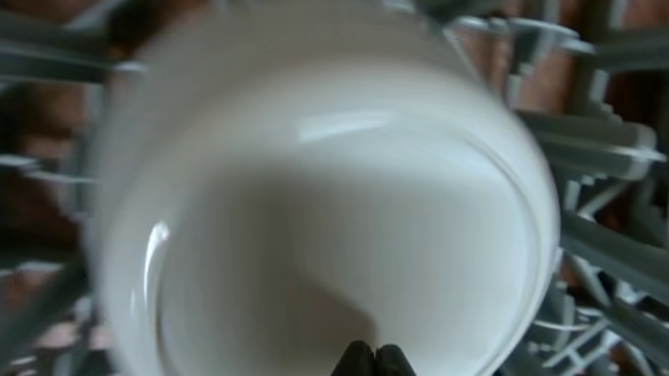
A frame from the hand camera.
Q: Tell me if the surface at (55,79) is farther away than the surface at (467,334).
a) No
b) Yes
A: b
Q: What distance is the white bowl at (318,215) from the camera at?
a) 170 millimetres
b) 99 millimetres
c) 293 millimetres
d) 504 millimetres
A: b
Q: Order the surface at (192,269) and the surface at (649,48) by distance to the camera: which is closest?
a) the surface at (649,48)
b) the surface at (192,269)
A: b
Q: Which one's nearer, the surface at (234,315) or the surface at (531,94)?
a) the surface at (234,315)
b) the surface at (531,94)
A: a
Q: Depth estimate for the surface at (408,269), please.
a) 51 millimetres
b) 25 millimetres
c) 103 millimetres
A: c
Q: I need the actual distance from the surface at (234,315) to the white bowl at (318,215), not the on-screen one.
a) 28 millimetres
b) 16 millimetres
A: a
